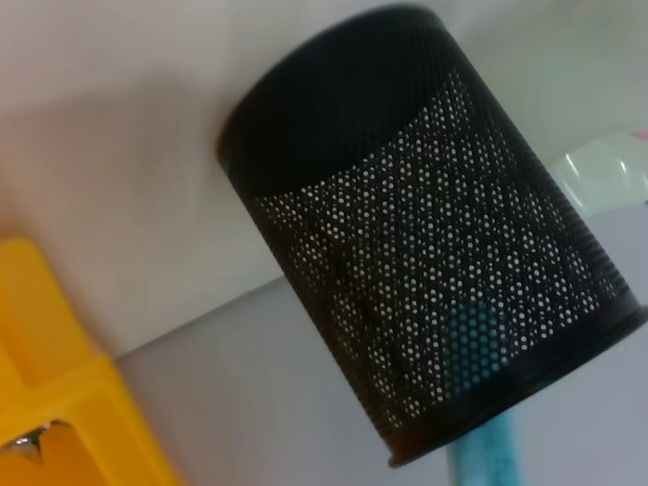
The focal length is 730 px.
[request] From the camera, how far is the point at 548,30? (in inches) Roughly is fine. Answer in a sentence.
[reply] The z-distance from the camera to the point at 548,30 is 10 inches.
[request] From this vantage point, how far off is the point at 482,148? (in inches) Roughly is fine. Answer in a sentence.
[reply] Judging by eye, the point at 482,148 is 7 inches from the camera.
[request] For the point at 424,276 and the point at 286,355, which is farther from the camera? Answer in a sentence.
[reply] Between the point at 424,276 and the point at 286,355, the greater distance from the camera belongs to the point at 286,355.
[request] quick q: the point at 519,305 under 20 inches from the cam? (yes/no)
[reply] Yes
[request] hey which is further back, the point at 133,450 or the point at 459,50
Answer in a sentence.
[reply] Between the point at 459,50 and the point at 133,450, the one that lies farther from the camera is the point at 459,50.
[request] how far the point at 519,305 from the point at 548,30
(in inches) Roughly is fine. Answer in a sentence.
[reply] Between the point at 519,305 and the point at 548,30, the distance is 5 inches.
